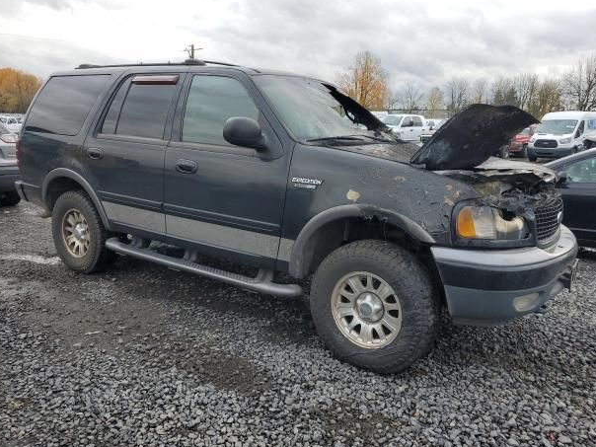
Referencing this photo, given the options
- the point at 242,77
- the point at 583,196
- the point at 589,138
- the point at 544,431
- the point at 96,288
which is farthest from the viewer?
the point at 589,138

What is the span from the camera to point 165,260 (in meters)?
4.03

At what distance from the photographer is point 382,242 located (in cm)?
304

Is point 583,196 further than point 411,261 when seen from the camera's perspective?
Yes

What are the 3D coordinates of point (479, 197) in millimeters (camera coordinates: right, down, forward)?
(1074, -152, 2751)

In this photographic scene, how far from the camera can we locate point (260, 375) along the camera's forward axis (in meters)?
3.01

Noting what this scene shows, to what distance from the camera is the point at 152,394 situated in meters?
2.77

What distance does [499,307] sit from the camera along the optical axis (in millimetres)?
2715

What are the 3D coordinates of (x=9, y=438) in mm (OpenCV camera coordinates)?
(-1460, 1089, 2369)

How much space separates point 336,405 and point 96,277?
3.09 meters

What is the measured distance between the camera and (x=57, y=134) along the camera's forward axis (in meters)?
4.68

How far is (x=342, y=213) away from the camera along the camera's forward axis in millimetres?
3011

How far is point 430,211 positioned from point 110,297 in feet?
9.85

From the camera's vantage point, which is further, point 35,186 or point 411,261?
point 35,186

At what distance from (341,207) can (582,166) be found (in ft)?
14.1

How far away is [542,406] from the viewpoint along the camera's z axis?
8.95 feet

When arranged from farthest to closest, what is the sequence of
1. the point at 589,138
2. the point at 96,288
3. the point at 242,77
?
the point at 589,138
the point at 96,288
the point at 242,77

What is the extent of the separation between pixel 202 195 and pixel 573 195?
455cm

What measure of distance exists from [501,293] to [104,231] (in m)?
3.63

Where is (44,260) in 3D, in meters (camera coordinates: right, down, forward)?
(-2.87, 0.41, 5.31)

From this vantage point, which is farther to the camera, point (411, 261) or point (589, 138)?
point (589, 138)

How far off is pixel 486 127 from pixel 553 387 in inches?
66.4

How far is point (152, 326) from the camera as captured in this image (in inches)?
145
